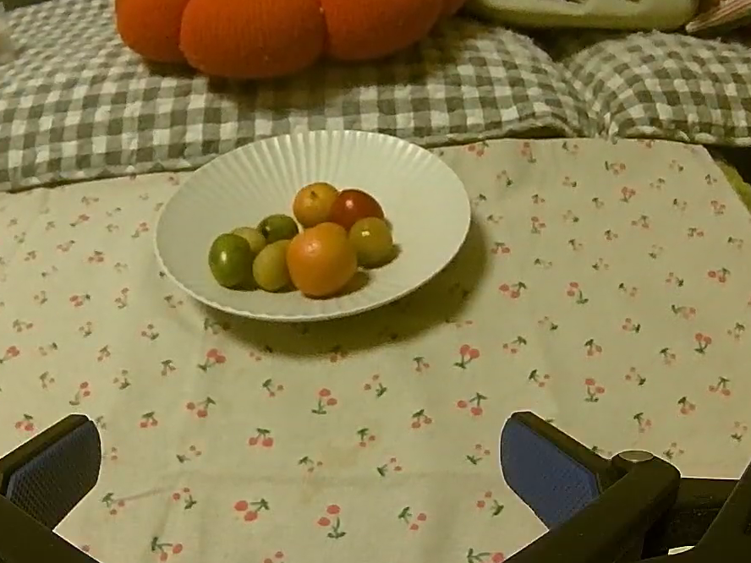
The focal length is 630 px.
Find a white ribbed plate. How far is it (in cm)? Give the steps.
Location: (420, 183)
Opposite edges: (155, 226), (470, 226)
Size in pixels = 470 - 155 = 315 px
Actual size ~ 21.0 cm
Distance = focal length * actual size / size in pixels = 630 * 21.0 / 315 = 42.0 cm
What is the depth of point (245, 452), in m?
0.324
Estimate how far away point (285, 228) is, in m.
0.429
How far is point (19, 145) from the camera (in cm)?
56.0
